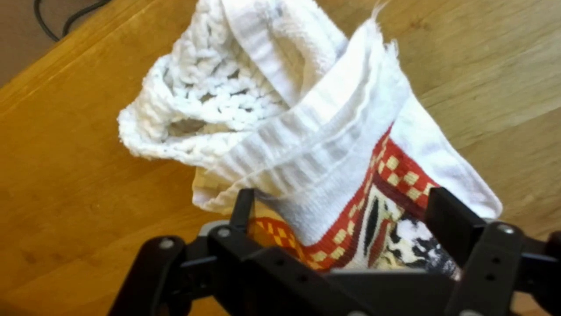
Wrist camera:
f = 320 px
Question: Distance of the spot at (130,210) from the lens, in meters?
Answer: 0.259 m

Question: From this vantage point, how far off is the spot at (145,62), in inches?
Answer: 7.8 in

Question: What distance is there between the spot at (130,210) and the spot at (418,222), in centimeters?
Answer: 21.5 cm

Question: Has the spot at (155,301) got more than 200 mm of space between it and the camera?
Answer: no

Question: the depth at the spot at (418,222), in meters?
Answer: 0.196 m

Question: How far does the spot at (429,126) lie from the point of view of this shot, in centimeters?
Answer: 18.5 cm

